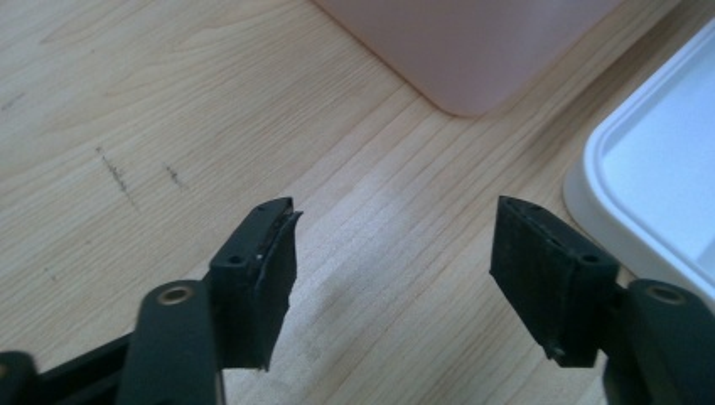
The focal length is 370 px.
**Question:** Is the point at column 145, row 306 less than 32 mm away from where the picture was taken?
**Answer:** no

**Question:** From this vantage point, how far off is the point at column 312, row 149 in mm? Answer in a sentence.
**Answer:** The point at column 312, row 149 lies at roughly 173 mm from the camera.

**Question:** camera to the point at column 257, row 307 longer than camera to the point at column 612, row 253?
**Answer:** no

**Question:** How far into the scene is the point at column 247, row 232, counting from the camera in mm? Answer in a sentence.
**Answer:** The depth at the point at column 247, row 232 is 83 mm.

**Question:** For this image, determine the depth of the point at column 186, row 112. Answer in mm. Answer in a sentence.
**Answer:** The point at column 186, row 112 lies at roughly 181 mm from the camera.

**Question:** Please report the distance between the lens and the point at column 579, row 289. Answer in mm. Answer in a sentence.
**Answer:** In camera coordinates, the point at column 579, row 289 has a depth of 69 mm.

